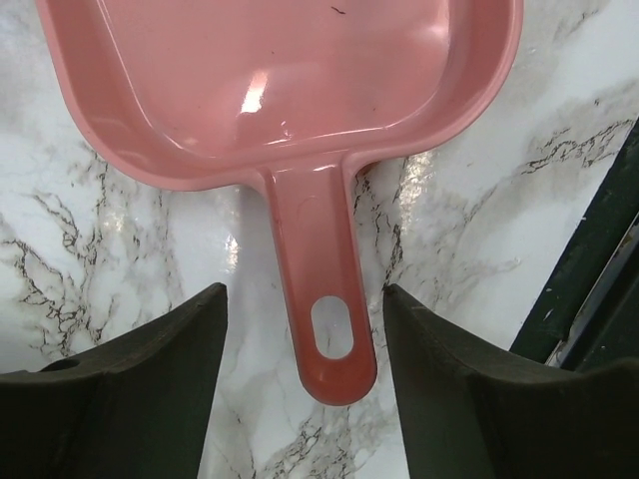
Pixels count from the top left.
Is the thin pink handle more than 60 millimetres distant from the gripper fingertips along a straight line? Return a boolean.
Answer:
false
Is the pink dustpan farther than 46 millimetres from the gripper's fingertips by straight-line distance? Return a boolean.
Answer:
true
